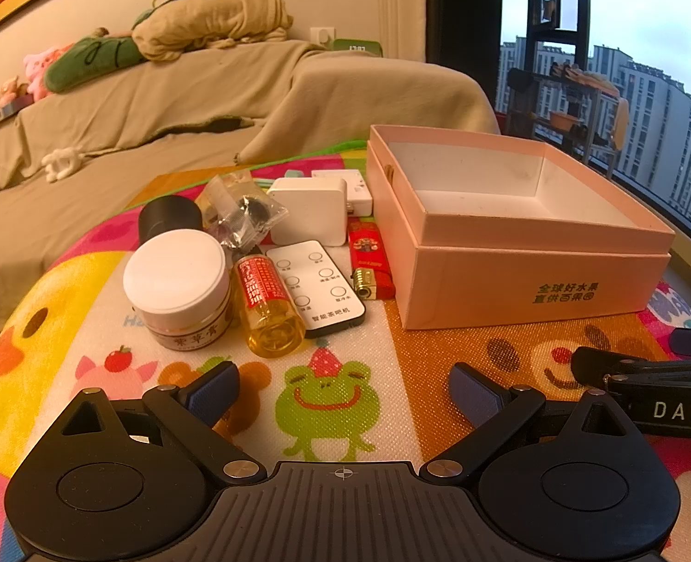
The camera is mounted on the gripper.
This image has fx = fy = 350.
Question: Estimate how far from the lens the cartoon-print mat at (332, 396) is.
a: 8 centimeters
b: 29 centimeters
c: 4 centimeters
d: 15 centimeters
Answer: d

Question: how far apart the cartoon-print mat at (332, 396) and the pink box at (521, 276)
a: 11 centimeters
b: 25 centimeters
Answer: a

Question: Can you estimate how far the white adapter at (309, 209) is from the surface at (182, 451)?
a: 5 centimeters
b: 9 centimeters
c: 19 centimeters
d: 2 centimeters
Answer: c

